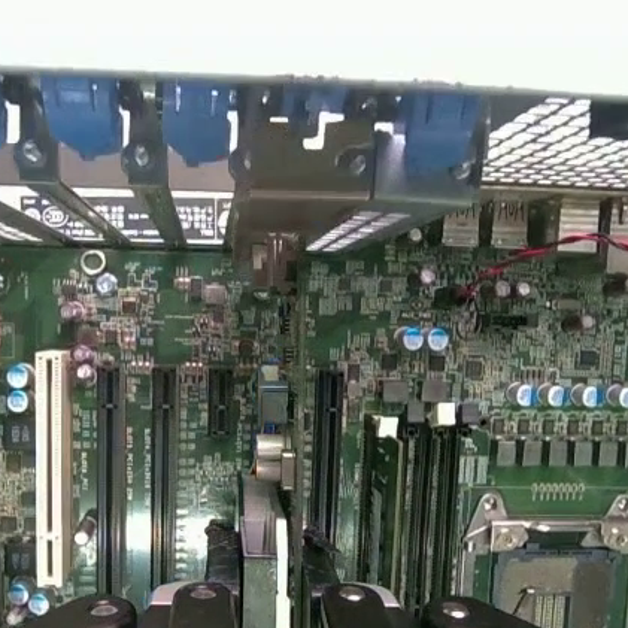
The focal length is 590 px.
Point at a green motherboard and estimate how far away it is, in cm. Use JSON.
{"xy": [194, 321], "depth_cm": 22.1}
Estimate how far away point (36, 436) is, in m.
0.208
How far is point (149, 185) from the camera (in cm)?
11.3
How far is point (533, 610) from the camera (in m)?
0.236
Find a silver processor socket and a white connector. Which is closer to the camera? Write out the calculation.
Silver processor socket: pixel (554, 575), depth ~ 23.4 cm
White connector: pixel (54, 470), depth ~ 21.1 cm
Comparison: 21.1 < 23.4
Answer: white connector
